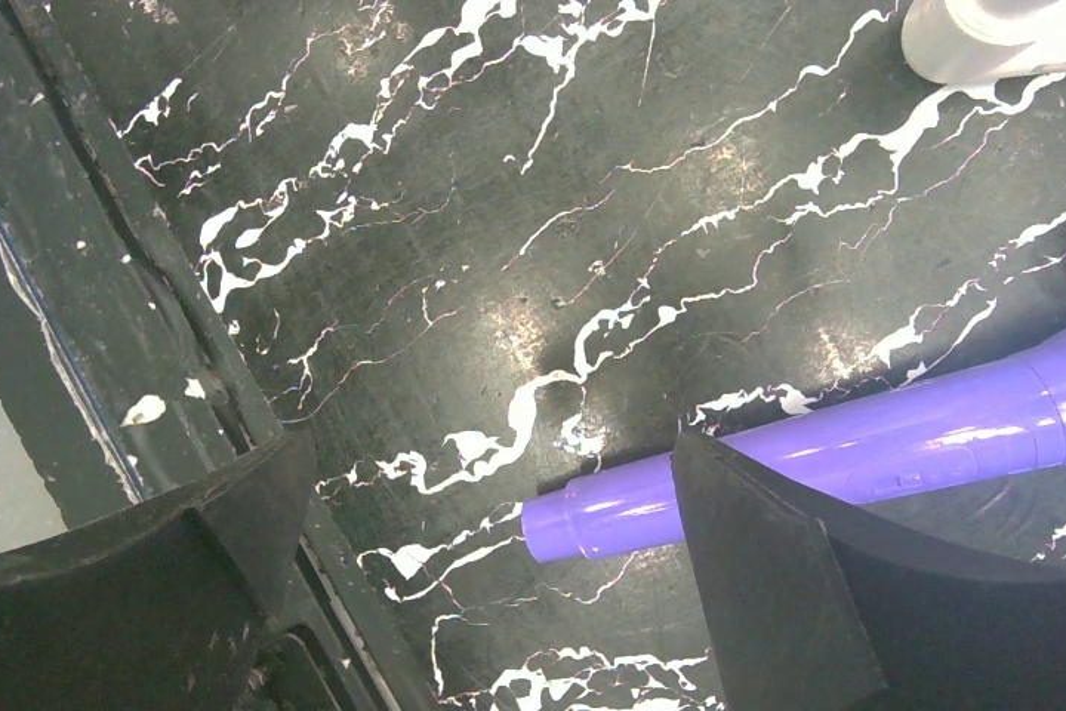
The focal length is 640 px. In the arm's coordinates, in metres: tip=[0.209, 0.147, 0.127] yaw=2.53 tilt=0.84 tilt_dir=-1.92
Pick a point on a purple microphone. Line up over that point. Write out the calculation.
Purple microphone: at (1023, 414)
Where the gripper would land: (571, 388)
Offset right in the picture ~ 0.140 m
Offset up in the picture ~ 0.001 m
Picture right, in the arm's axes = (cos(yaw), sin(yaw)) = (cos(2.53), sin(2.53)) = (-0.819, 0.574)
Picture up, in the arm's axes = (-sin(yaw), cos(yaw)) = (-0.574, -0.819)
Move = offset right * picture right + offset up * picture up = 0.140 * (-0.819, 0.574) + 0.001 * (-0.574, -0.819) = (-0.115, 0.080) m
Goal = tip + move = (0.209, 0.147) + (-0.115, 0.080) = (0.094, 0.227) m
Length of the move = sqrt((-0.115)**2 + 0.080**2) = 0.140 m
Lined up to begin with (within 0.02 m)? 0.140 >= 0.02, so no
